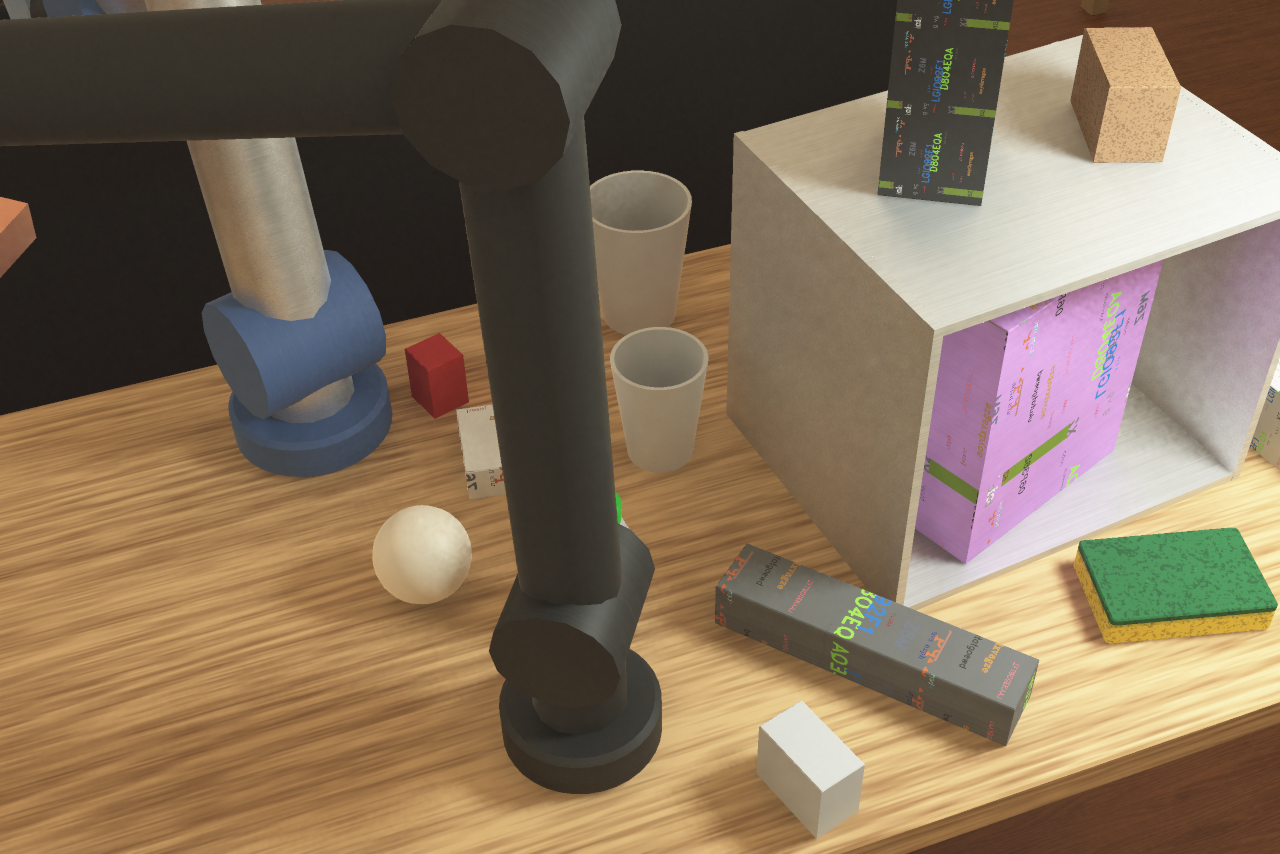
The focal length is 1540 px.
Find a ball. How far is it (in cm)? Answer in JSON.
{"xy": [422, 554], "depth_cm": 101.2}
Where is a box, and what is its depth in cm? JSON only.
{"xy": [876, 643], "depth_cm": 97.5}
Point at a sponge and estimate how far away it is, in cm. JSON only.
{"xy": [1174, 585], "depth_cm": 102.4}
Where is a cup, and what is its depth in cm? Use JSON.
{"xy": [639, 256], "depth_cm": 119.9}
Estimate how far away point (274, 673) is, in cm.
101.4
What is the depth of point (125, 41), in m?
0.684
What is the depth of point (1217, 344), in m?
1.098
